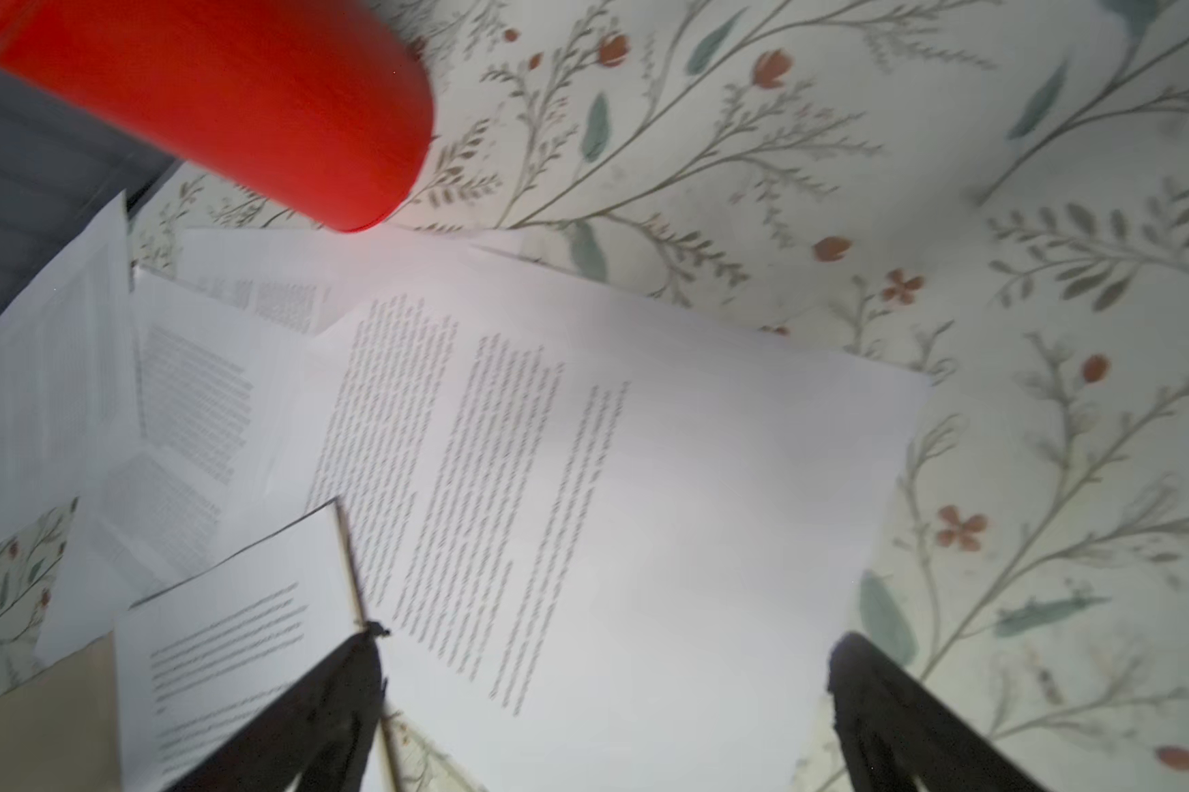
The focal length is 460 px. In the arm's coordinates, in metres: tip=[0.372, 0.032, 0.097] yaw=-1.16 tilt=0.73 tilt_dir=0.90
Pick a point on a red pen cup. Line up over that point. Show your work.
Red pen cup: at (260, 106)
Going straight down, the gripper lands at: (693, 577)
Error right in the picture ≈ -0.154 m
Error up in the picture ≈ 0.176 m
Picture right, in the arm's axes = (cos(yaw), sin(yaw)) = (cos(-1.16), sin(-1.16)) = (0.399, -0.917)
Picture up, in the arm's axes = (-sin(yaw), cos(yaw)) = (0.917, 0.399)
Move = error right × picture right + error up × picture up = -0.154 × (0.399, -0.917) + 0.176 × (0.917, 0.399) = (0.100, 0.211) m
New position = tip + move = (0.372, 0.032) + (0.100, 0.211) = (0.472, 0.243) m
Length of the move = √(0.100² + 0.211²) = 0.233 m
Lined up before moving (within 0.02 m)? 0.233 ≥ 0.02, so no
